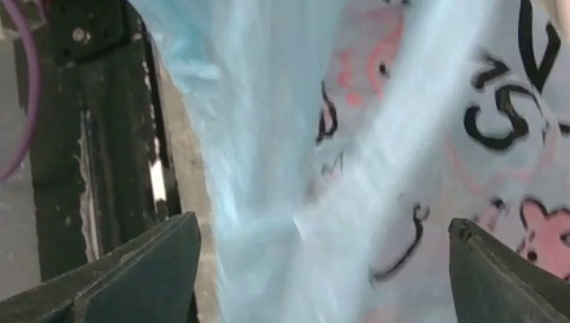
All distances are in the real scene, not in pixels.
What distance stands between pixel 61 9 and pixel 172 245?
1.342 ft

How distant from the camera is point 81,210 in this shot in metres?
0.439

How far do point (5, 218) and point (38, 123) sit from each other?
3.14 inches

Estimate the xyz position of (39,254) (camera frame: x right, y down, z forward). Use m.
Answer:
(-0.185, 0.071, 0.448)

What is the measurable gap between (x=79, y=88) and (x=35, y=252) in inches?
5.17

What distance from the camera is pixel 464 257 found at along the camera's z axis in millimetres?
129

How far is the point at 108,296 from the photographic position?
0.327 feet

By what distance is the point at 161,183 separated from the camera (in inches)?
16.48

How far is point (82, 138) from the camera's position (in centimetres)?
45.3

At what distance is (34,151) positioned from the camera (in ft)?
1.548

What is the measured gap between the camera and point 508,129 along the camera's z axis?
186 mm

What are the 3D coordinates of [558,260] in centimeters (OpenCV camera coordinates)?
(10.3, 3.7, 20.3)

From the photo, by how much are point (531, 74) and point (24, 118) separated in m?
0.419

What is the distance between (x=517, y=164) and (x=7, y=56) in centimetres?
46.0

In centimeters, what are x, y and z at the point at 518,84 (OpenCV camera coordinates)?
(8.3, -2.7, 19.1)

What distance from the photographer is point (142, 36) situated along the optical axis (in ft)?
1.479

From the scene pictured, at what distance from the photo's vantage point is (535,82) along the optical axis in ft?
0.655
